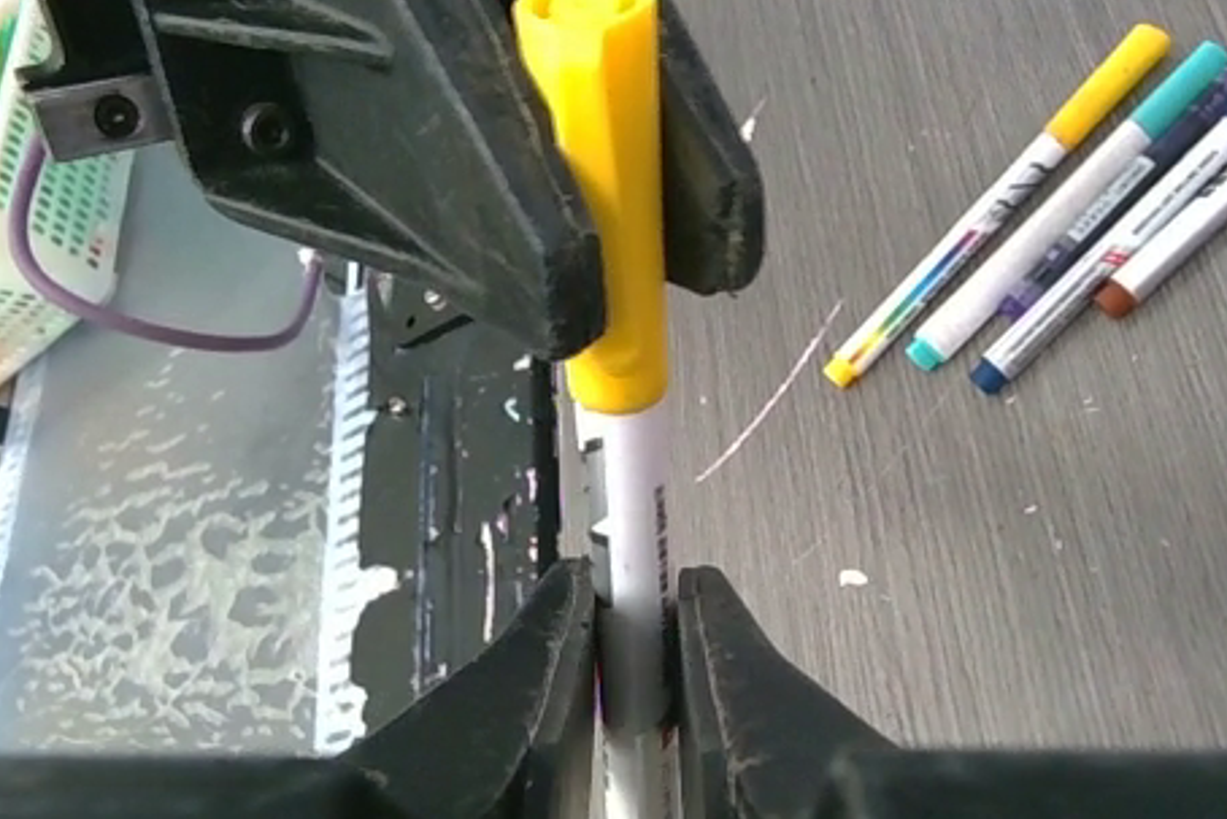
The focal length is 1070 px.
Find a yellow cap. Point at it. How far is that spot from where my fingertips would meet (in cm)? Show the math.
Where the fingertips would meet: at (637, 585), depth ≈ 14.9 cm
Yellow cap: at (1144, 47), depth ≈ 31.4 cm
Forward = object depth − fingertip depth = 31.4 − 14.9 = 16.5 cm
Right of the fingertips ≈ 14.9 cm
Down from the fingertips ≈ -14.0 cm
Total distance = √(forward² + right² + down²) = √(16.5² + 14.9² + (-14.0)²) = 26.3 cm
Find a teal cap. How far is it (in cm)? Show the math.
Pixel: (1198, 68)
Edges: (1143, 128), (1222, 46)
Span in the image = √((1222 − 1143)² + (128 − 46)²) = 114 px
True span ≈ 3.0 cm
Depth = focal length × true span ÷ span in the image = 1070 × 3.0 ÷ 114 = 28.2 cm
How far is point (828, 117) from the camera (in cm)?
39.3
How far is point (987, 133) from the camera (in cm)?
34.9
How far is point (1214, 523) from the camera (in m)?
0.269
